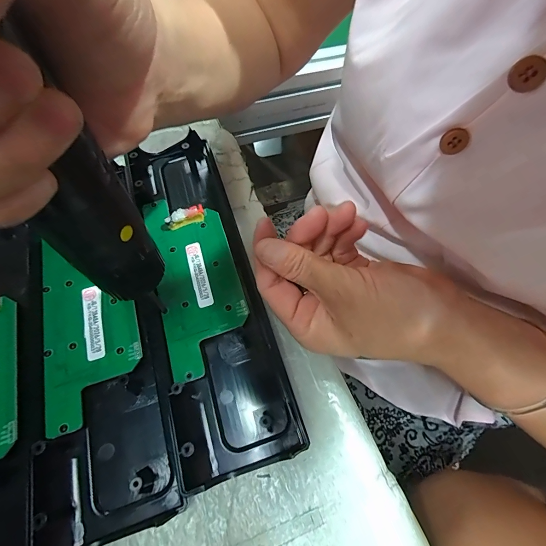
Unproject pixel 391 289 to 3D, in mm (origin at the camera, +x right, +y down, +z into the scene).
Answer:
(59, 8, 158)

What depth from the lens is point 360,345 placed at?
0.165 metres

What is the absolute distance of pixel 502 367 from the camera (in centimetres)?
15.6

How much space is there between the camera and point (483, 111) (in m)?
0.126

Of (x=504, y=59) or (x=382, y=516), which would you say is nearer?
(x=504, y=59)

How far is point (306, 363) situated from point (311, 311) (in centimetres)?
4.1

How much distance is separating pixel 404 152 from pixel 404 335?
0.289 feet

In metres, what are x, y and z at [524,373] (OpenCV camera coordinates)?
(0.127, 0.051, 0.159)

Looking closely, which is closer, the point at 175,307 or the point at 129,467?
the point at 129,467

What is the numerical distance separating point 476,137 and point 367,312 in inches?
3.53

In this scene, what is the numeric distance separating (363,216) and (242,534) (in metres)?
0.206

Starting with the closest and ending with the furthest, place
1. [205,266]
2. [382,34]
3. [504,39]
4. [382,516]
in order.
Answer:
[504,39] → [382,34] → [382,516] → [205,266]

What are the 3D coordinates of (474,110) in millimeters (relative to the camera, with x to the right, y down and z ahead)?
(81, -66, 127)

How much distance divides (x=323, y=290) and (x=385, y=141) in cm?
8.0

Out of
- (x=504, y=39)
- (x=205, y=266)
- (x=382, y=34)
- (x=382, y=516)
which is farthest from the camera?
(x=205, y=266)

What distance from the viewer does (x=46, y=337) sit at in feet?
0.628

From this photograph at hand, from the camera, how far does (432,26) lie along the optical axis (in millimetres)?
124

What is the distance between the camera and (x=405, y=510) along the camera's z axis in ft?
0.556

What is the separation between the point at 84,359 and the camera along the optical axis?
18.8cm

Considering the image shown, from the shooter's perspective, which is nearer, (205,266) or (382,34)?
(382,34)

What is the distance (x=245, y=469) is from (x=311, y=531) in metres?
0.045

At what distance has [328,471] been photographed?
174 millimetres

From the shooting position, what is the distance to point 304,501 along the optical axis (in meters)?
0.168
